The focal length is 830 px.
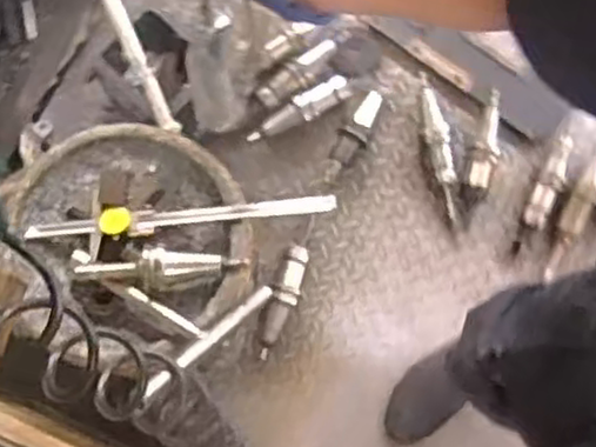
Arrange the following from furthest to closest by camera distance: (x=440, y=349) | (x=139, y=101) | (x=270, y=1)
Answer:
(x=440, y=349) > (x=139, y=101) > (x=270, y=1)

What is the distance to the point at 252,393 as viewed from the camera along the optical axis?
1.296 m

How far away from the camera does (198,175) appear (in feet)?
3.451

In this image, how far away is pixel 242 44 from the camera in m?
1.135

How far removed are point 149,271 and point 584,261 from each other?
28.11 inches

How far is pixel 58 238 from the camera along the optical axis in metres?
1.031

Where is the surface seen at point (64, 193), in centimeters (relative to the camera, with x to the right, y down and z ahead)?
(-29.3, -3.8, 104.0)

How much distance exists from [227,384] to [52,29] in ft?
2.554

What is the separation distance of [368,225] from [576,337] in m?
0.860

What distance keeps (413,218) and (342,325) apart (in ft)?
0.696

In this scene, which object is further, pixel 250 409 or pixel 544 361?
pixel 250 409

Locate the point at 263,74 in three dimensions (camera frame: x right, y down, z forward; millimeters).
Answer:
(-56, -245, 1369)

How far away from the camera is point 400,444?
51.60 inches

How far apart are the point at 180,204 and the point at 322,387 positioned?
0.431 m

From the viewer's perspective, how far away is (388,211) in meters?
1.377

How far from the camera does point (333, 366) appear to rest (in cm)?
133.2

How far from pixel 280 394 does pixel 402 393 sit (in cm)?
19.2

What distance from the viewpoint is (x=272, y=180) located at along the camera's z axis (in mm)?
1407

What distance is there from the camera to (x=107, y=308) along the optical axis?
999mm

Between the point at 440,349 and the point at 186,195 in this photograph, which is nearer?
the point at 186,195

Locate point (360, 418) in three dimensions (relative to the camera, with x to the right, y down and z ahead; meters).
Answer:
(0.099, 0.308, 1.319)

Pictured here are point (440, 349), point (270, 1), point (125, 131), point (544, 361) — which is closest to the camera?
point (544, 361)

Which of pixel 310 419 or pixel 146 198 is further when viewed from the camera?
pixel 310 419
